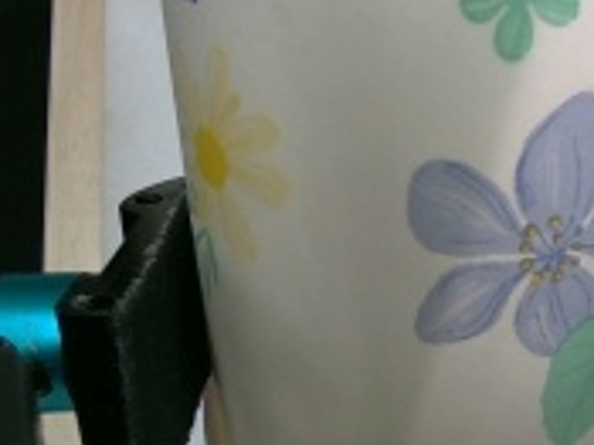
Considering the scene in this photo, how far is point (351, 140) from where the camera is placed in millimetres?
67

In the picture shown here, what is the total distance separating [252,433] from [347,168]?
3.8 centimetres

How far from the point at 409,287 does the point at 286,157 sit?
0.056 ft

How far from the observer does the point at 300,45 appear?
66 mm

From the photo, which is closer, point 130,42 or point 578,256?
point 578,256

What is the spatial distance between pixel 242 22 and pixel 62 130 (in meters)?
0.137

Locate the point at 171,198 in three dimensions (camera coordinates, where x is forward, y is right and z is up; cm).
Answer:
(10.1, -1.6, 0.3)

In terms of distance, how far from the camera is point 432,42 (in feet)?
0.205

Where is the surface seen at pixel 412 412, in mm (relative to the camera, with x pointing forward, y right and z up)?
(76, 12, -20)

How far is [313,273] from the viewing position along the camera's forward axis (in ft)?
0.241

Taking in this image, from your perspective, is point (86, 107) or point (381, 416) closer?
point (381, 416)

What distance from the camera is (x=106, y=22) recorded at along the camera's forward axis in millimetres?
209

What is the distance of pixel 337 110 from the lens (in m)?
0.066

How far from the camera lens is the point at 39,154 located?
32.6 centimetres

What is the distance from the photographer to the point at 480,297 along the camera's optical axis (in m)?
0.070

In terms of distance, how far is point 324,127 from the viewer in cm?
6.8

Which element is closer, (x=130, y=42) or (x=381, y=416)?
(x=381, y=416)

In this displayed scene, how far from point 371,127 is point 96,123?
14.2 centimetres

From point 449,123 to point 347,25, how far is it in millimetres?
12

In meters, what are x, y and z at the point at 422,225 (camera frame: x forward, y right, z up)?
(0.068, 0.012, 0.000)

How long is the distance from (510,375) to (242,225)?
0.104 ft
